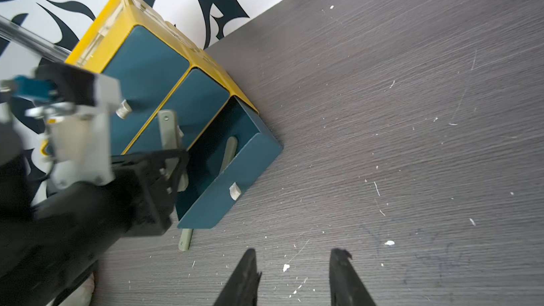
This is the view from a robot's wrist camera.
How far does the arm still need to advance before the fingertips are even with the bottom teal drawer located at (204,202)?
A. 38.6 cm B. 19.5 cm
B
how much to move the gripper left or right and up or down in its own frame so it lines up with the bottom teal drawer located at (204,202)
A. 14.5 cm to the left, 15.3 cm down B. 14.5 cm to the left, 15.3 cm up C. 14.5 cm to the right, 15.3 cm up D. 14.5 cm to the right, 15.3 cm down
A
